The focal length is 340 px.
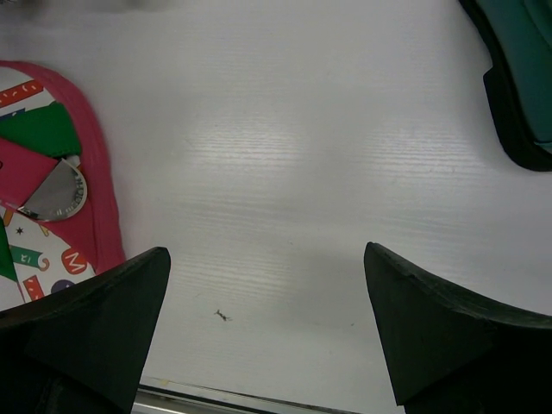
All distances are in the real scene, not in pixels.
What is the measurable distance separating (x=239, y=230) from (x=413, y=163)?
0.15m

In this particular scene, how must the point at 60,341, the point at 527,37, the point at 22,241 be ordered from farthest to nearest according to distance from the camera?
1. the point at 22,241
2. the point at 527,37
3. the point at 60,341

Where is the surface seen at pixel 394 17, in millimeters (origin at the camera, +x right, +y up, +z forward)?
(92, 151, 266)

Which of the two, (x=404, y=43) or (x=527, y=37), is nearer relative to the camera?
(x=527, y=37)

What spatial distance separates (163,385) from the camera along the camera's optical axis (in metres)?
0.33

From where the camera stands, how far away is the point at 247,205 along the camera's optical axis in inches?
11.64

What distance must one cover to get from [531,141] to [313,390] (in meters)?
0.26

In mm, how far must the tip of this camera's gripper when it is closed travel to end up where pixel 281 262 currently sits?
147

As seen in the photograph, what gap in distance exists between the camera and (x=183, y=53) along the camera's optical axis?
29.7 cm

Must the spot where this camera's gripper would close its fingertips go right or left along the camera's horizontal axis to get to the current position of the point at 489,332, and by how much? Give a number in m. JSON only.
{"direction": "right", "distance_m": 0.044}

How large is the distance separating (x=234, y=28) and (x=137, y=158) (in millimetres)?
142

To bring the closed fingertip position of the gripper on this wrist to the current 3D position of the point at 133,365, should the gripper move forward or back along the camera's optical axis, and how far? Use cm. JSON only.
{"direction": "back", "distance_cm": 3.7}

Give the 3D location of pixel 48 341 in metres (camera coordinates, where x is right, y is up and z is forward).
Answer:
(-0.048, -0.028, 0.071)

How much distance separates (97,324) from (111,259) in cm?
23.0

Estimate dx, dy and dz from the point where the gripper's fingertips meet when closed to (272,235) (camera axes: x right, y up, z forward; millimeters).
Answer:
(0, -4, 145)

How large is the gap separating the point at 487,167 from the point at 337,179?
11.5 cm

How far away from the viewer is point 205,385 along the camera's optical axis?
0.31 m

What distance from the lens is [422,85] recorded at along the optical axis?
0.27 metres

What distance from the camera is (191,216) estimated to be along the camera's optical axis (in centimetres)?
30.5

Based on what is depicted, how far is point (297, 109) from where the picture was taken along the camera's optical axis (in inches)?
11.15

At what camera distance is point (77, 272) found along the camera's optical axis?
0.28m

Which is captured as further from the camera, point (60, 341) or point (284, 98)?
point (284, 98)

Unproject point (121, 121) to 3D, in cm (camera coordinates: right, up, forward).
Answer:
(-14.4, 8.1, 31.1)

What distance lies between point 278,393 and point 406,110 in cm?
26.5

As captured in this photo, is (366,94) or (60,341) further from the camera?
(366,94)

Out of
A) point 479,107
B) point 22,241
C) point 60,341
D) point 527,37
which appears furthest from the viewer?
point 22,241

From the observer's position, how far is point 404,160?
10.68 inches
